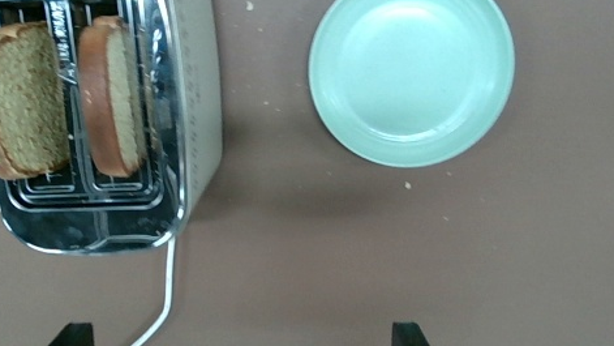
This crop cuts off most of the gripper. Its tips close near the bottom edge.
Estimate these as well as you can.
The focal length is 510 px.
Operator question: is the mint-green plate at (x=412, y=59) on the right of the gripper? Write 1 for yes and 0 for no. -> 1
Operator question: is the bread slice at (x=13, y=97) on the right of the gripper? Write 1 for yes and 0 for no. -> 0
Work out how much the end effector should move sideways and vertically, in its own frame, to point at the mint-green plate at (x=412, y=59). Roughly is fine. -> Right by 0.15 meters; up by 0.12 meters
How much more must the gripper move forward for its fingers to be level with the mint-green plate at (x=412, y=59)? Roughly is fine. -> 0.36 meters
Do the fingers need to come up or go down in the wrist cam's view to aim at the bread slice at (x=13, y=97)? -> Up
